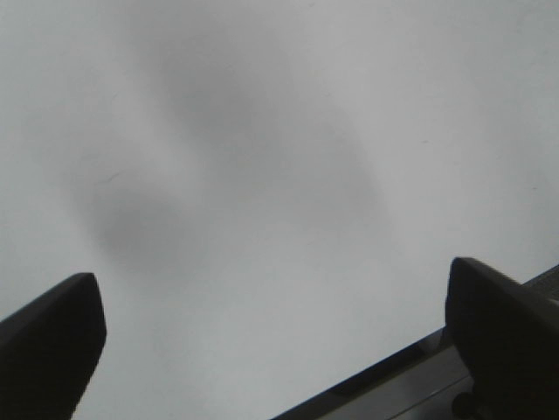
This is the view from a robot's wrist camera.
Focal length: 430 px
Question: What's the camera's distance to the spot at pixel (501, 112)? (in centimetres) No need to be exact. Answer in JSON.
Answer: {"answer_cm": 29}

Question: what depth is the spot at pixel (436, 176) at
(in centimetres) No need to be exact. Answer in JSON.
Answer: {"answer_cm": 28}

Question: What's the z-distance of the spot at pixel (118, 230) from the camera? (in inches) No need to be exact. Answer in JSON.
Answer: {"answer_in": 9}

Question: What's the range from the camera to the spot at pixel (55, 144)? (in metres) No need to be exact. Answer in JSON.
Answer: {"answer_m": 0.23}

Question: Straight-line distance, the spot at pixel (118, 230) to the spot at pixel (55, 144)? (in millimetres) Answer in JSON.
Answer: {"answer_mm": 56}

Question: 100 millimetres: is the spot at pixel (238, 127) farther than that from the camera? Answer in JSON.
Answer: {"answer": true}

